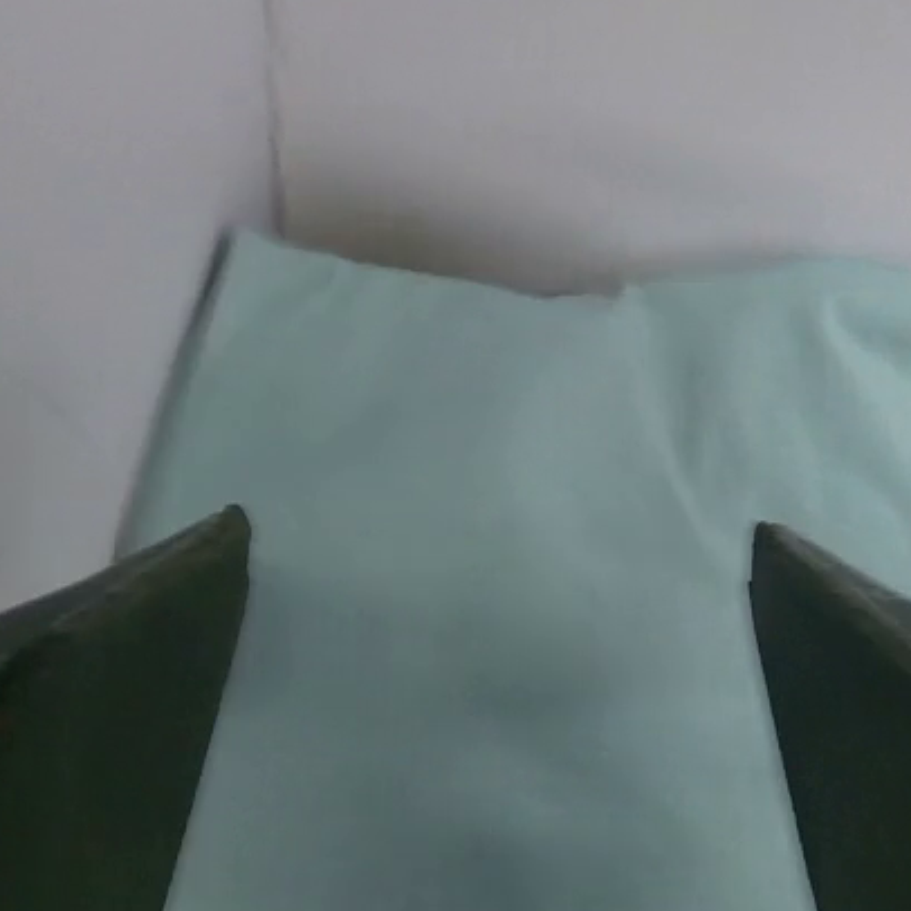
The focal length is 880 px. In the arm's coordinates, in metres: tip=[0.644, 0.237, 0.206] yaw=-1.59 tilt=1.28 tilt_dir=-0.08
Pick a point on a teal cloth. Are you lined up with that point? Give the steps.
Teal cloth: pixel (494, 748)
Spot straight below the gripper: (434, 638)
Error right in the picture ≈ 0.021 m
Error up in the picture ≈ -0.028 m
Picture right, in the arm's axes = (cos(yaw), sin(yaw)) = (cos(-1.59), sin(-1.59)) = (-0.019, -1.000)
Picture up, in the arm's axes = (-sin(yaw), cos(yaw)) = (1.000, -0.019)
Move = error right · picture right + error up · picture up = 0.021 · (-0.019, -1.000) + (-0.028) · (1.000, -0.019) = (-0.028, -0.020) m
Target = tip + move = (0.644, 0.237) + (-0.028, -0.020) = (0.616, 0.217) m
Length of the move = √((-0.028)² + (-0.020)²) = 0.034 m
Lined up (within 0.02 m)? 0.034 ≥ 0.02, so no
